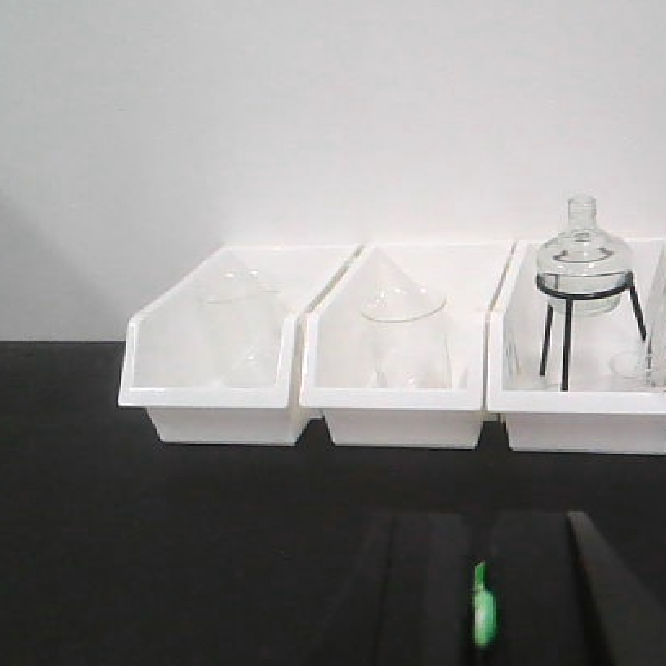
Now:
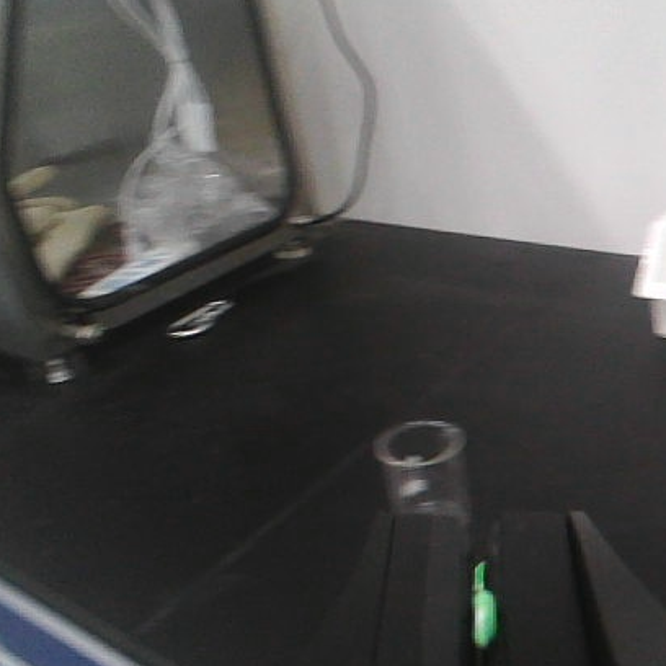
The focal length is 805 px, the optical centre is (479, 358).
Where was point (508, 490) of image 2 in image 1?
out of view
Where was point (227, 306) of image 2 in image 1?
out of view
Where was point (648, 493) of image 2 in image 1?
[94, 665]
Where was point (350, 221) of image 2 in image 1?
out of view
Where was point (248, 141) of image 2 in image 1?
out of view
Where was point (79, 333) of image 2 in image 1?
out of view
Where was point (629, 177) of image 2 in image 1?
[132, 260]
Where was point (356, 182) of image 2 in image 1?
out of view
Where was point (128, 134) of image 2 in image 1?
out of view
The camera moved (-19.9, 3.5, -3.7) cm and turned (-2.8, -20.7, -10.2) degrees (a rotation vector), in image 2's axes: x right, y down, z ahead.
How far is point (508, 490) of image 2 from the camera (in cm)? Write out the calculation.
Match in image 1: out of view, so can't triangulate
Estimated depth ≈ 62.7 cm
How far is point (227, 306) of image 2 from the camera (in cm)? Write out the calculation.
Match in image 1: out of view, so can't triangulate
Estimated depth ≈ 99.3 cm
